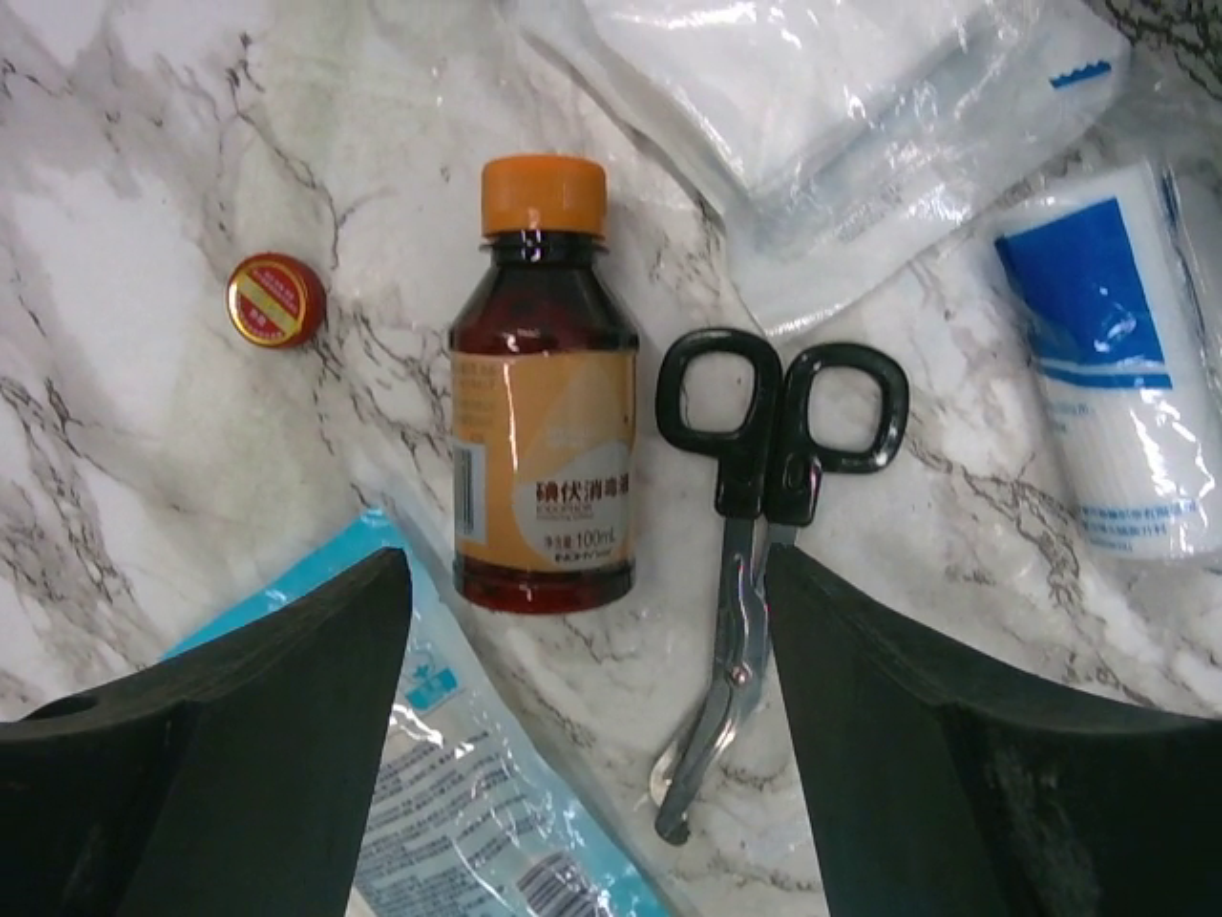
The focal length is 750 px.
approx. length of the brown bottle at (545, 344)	4 inches
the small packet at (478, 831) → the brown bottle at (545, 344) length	6 inches
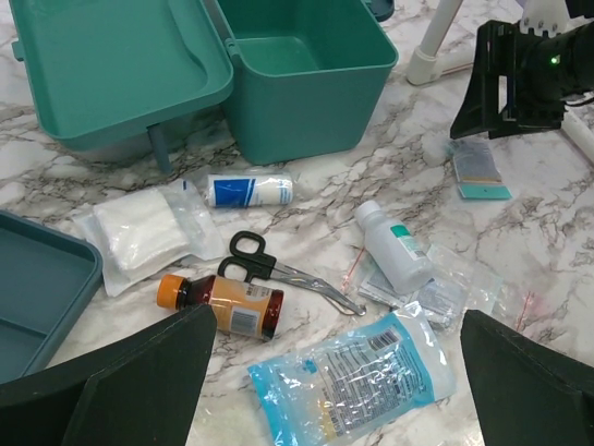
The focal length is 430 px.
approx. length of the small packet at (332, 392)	7 inches
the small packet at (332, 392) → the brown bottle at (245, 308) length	4 inches
